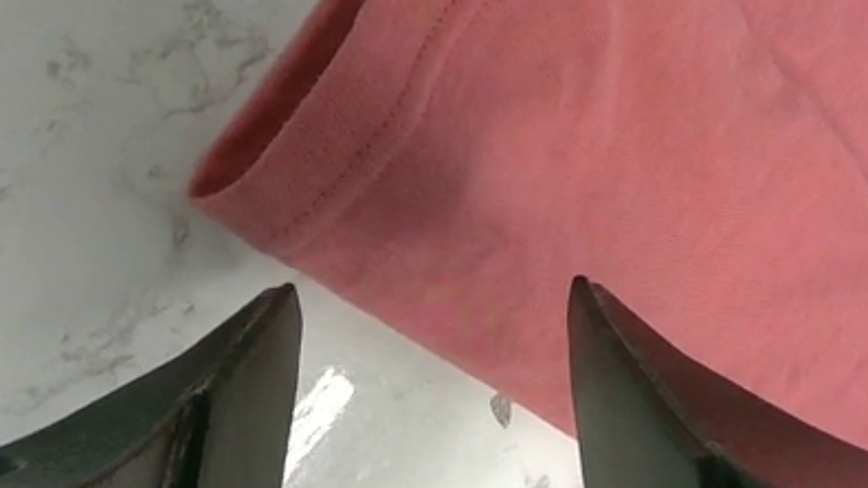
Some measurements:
**Question:** How far should you strafe to line up with the dusty salmon-red t-shirt @ (730, 23) (cm)? Roughly is fine. Return JSON. Positive means left.
**Answer:** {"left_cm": -8}

**Question:** How far in front of the tool tip does the dusty salmon-red t-shirt @ (730, 23) sit along the tool axis, ignoring sideways offset (cm)? Roughly is fine. Return JSON.
**Answer:** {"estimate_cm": 10}

